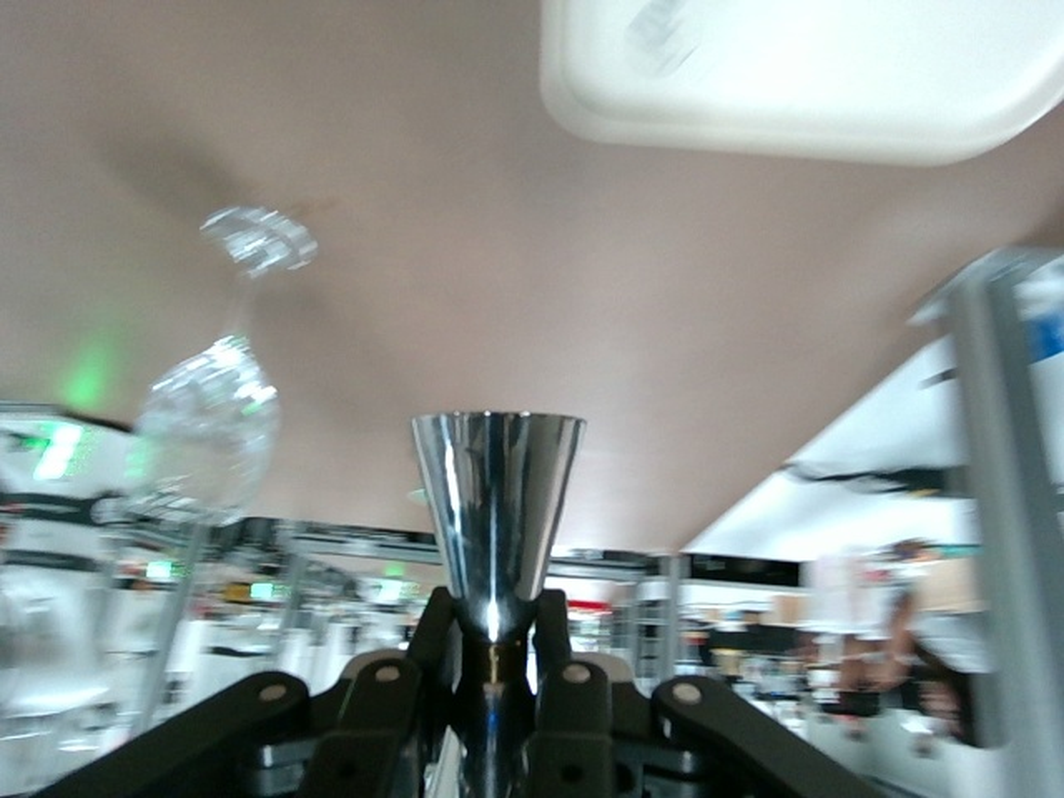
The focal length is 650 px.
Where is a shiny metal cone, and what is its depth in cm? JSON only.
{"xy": [492, 466], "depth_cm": 13.3}
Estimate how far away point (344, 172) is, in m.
0.379
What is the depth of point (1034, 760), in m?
0.320
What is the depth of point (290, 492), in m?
1.272
